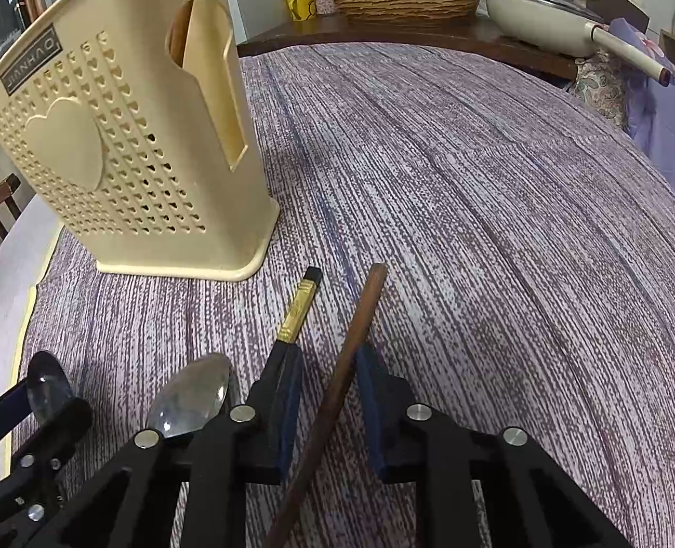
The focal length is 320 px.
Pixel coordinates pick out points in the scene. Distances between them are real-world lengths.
Input: how far between the spot at pixel x=433, y=487 and the spot at pixel x=434, y=247
Output: Somewhere around 0.126 m.
Input: Is the spot at pixel x=523, y=203 less than 0.1 m out from the lens? True or false?
Output: False
Input: the depth at the spot at pixel x=275, y=374?
Output: Around 0.097 m.
Input: What is the depth value of the spot at pixel x=433, y=487?
Output: Somewhere near 0.053 m.
Input: Estimate the real-world distance between the spot at pixel x=523, y=203 and the spot at pixel x=566, y=83.
Output: Best guess: 0.572 m.
